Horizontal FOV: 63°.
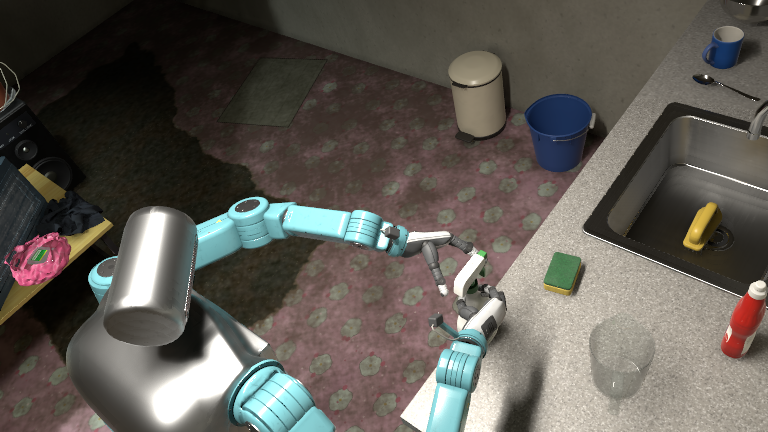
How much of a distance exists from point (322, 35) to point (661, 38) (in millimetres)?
2093

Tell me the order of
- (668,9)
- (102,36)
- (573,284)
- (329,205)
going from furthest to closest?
(102,36), (329,205), (668,9), (573,284)

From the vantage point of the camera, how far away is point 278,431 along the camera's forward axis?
974mm

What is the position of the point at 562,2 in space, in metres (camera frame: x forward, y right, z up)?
(2.602, 0.734, 0.879)

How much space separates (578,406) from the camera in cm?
130.6

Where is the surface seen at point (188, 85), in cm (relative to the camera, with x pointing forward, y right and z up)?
(402.8, -124.5, 83.1)

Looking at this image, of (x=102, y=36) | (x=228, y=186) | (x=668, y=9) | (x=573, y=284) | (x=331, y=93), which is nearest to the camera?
(x=573, y=284)

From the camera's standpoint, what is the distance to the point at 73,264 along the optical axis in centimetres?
320.8

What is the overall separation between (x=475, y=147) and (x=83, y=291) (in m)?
2.041

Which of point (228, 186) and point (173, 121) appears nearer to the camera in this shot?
point (228, 186)

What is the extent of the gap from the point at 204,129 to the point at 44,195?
46.11 inches

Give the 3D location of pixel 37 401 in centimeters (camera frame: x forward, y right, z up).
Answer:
(271.7, -148.9, -79.7)

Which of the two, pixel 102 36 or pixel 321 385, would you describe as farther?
pixel 102 36

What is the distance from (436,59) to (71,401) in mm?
2378

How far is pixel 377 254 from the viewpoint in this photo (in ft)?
9.300

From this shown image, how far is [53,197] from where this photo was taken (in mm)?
2652

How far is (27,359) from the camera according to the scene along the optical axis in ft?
9.437

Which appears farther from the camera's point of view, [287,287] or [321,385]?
[287,287]

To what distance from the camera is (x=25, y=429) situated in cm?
263.9

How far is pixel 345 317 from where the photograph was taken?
2657mm

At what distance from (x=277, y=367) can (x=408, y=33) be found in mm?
2618

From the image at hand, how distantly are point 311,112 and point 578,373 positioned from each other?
100.62 inches

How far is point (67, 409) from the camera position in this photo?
2.658m
